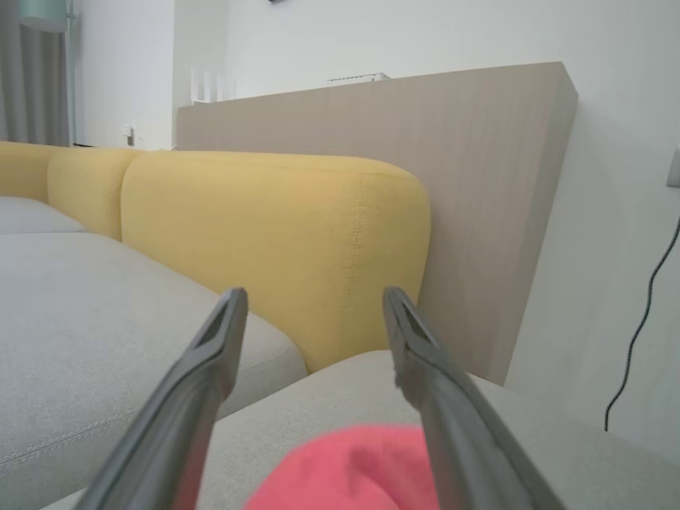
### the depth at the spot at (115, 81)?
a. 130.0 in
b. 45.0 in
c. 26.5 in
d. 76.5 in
d

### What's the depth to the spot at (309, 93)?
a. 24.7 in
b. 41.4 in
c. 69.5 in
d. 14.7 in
b

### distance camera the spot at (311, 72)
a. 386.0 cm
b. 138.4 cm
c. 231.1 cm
b

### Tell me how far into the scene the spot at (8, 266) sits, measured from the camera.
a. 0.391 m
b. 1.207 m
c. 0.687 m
c

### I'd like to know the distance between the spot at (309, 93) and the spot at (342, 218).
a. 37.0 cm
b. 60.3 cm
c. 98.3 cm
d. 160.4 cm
b

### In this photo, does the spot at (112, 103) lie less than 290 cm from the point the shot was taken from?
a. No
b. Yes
b

